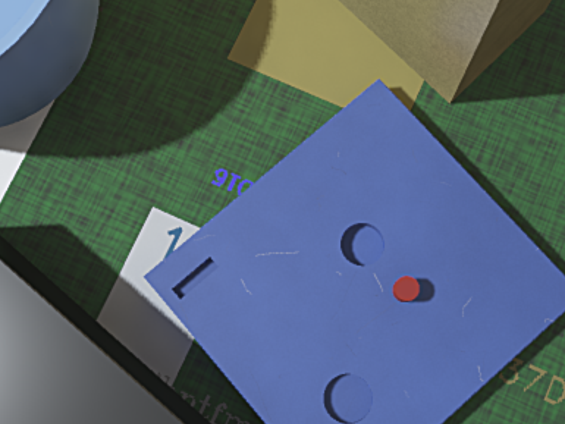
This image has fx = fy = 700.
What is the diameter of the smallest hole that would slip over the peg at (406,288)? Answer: around 1.0 centimeters
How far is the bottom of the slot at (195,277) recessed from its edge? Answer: around 0.4 centimeters
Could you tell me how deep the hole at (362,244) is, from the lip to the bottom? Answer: around 0.6 centimeters
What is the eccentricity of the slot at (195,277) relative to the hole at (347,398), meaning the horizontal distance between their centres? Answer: around 7.8 centimeters
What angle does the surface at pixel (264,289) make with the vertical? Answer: around 90°
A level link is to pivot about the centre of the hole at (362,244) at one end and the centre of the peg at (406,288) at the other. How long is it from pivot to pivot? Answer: around 2.5 centimeters
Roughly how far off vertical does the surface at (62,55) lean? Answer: around 12°
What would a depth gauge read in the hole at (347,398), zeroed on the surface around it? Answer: around 0.4 centimeters
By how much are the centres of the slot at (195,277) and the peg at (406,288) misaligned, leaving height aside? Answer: around 8.5 centimeters
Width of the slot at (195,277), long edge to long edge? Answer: around 0.6 centimeters
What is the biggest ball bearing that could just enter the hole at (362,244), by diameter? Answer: around 1.8 centimeters
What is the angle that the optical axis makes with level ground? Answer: around 77°
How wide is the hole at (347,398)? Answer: around 1.9 centimeters
